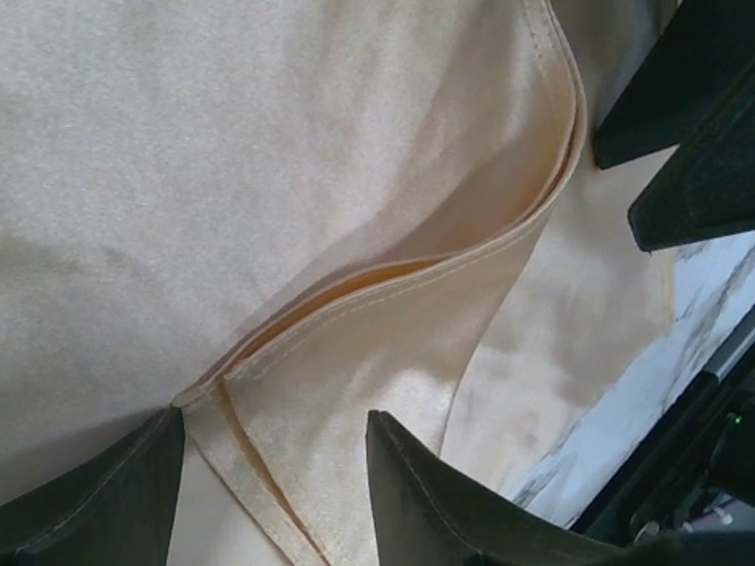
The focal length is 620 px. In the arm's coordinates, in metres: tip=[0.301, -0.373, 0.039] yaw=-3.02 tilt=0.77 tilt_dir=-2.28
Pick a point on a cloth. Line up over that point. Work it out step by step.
Cloth: pixel (102, 189)
Where the gripper would land: (238, 400)
Error right in the picture ≈ -0.029 m
Error up in the picture ≈ 0.057 m
Picture right, in the arm's axes = (cos(yaw), sin(yaw)) = (cos(-3.02), sin(-3.02)) = (-0.993, -0.121)
Picture up, in the arm's axes = (-sin(yaw), cos(yaw)) = (0.121, -0.993)
Move = error right * picture right + error up * picture up = -0.029 * (-0.993, -0.121) + 0.057 * (0.121, -0.993) = (0.036, -0.053) m
Target = tip + move = (0.301, -0.373) + (0.036, -0.053) = (0.337, -0.426) m
Distance to move = sqrt(0.036^2 + (-0.053)^2) = 0.064 m
Lined up already (within 0.02 m)? 0.064 >= 0.02, so no
